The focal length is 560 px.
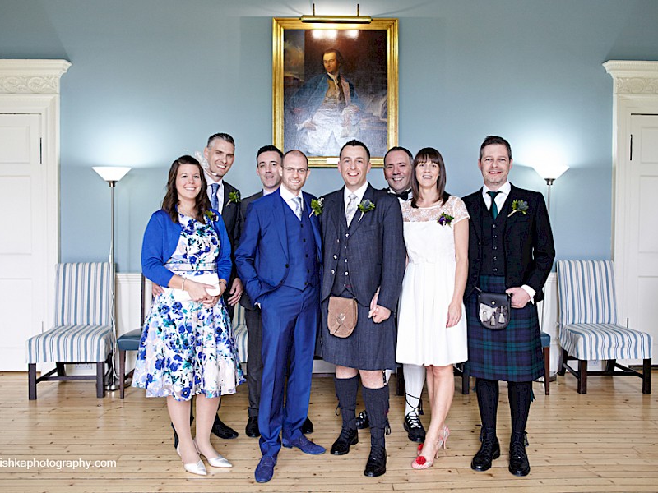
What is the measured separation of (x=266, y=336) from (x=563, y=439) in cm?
195

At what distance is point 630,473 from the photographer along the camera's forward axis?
2.93 meters

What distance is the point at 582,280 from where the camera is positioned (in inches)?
192

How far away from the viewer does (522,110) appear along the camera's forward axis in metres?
5.01

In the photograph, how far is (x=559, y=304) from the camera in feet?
16.1

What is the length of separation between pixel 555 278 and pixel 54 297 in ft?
14.5

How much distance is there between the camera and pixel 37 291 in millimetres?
4984

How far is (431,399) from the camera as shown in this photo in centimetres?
316

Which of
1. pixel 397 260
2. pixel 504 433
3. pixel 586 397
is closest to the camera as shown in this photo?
pixel 397 260

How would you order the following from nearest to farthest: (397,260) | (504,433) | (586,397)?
(397,260)
(504,433)
(586,397)

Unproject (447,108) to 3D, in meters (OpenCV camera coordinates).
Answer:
(1.06, -1.24, 4.99)

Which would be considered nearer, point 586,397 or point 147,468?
point 147,468

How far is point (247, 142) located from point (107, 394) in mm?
2386

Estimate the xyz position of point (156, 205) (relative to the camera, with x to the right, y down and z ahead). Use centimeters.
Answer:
(-153, -36, 497)

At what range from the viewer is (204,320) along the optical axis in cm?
291

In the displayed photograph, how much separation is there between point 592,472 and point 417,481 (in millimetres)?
956

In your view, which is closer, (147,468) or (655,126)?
(147,468)

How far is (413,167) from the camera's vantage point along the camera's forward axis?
299cm

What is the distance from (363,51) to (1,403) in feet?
13.3

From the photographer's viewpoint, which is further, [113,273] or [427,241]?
[113,273]

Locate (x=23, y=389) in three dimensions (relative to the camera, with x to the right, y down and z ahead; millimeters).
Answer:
(-2458, 1155, 4522)

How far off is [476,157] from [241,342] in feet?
8.57

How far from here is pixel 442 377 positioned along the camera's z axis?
301 centimetres
